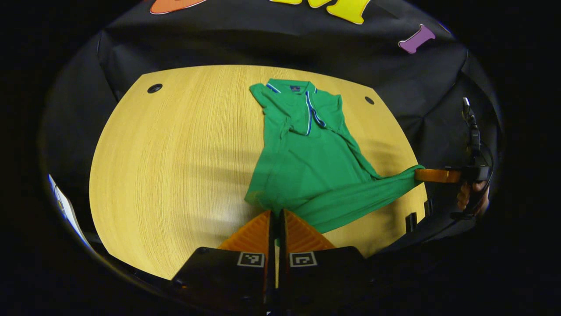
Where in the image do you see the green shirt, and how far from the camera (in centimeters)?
(307, 166), 25.9 centimeters

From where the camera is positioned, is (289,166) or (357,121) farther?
(357,121)

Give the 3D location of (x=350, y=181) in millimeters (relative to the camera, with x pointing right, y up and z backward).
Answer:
(148, -51, -262)

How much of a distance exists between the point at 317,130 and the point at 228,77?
31.6 centimetres

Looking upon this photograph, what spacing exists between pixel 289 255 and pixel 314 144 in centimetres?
24.7

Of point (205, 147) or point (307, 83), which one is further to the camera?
point (307, 83)

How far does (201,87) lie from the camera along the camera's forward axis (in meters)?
0.307

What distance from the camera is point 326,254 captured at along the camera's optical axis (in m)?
0.062

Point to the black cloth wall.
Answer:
[271, 39]

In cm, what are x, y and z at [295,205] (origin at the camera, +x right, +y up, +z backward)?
(2.7, -8.7, -22.5)

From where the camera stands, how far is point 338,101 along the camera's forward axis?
13.98 inches

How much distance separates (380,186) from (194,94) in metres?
0.538

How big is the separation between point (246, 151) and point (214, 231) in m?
0.177

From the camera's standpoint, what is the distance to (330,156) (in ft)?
0.910

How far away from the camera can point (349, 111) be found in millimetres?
361

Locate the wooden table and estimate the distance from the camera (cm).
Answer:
[175,153], 23.0 cm

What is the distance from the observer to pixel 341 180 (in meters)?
0.261

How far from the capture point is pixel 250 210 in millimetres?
217

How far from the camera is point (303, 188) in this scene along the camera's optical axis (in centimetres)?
24.4

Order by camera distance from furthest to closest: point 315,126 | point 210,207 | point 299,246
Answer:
point 315,126 → point 210,207 → point 299,246
